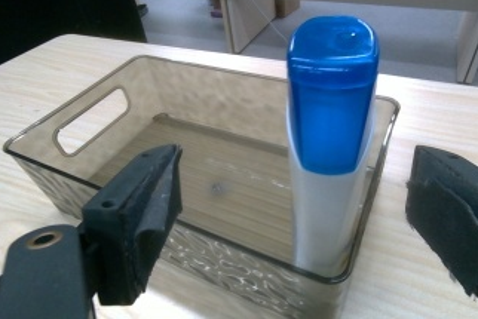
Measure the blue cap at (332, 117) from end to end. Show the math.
True size ~ 5.9 cm
Opposite edges: (332, 17), (332, 174)
Size in pixels = 174 - 17 = 157 px
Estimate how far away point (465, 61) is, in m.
1.359
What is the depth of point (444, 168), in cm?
8.4
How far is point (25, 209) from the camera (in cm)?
29.3
